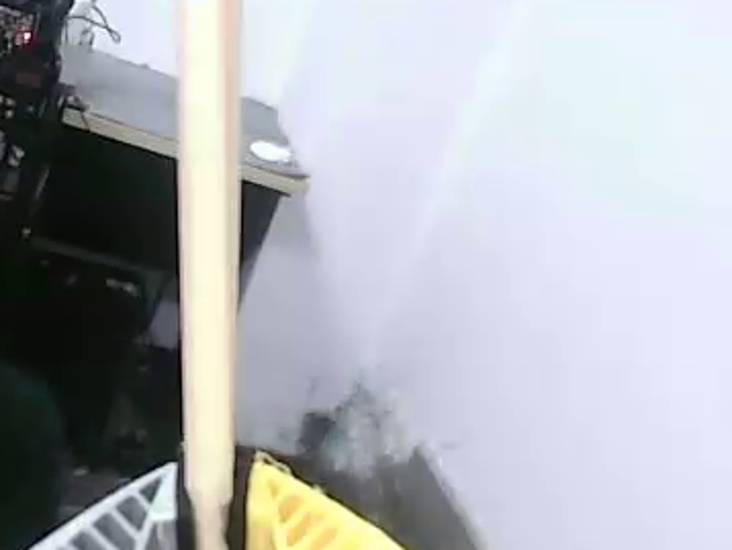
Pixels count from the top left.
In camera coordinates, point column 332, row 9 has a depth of 168.5 cm.
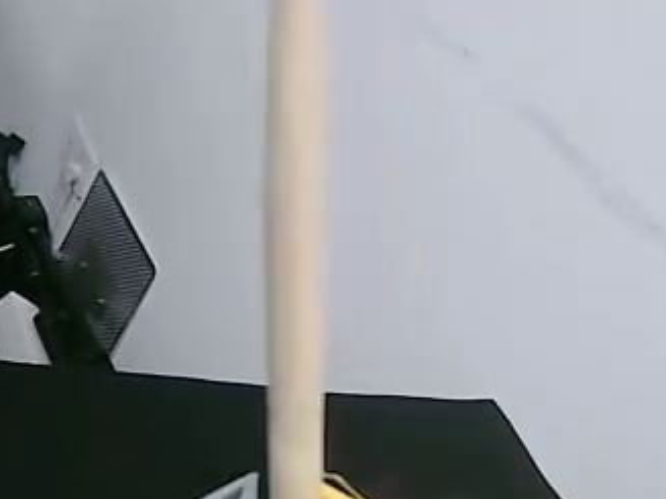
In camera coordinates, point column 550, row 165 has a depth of 90.5 cm.
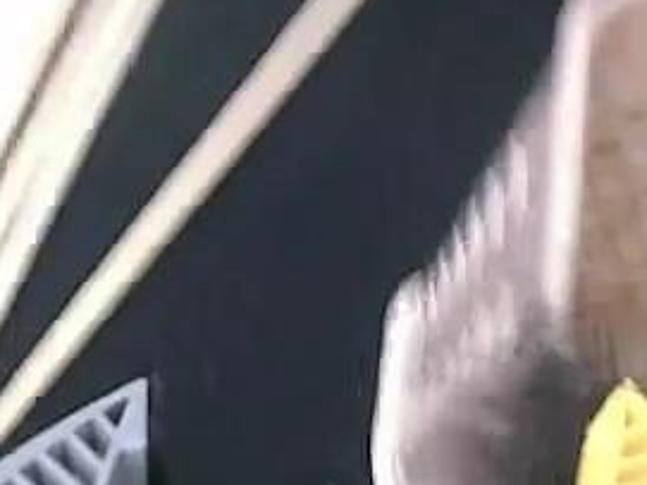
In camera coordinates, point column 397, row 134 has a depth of 33.3 cm.
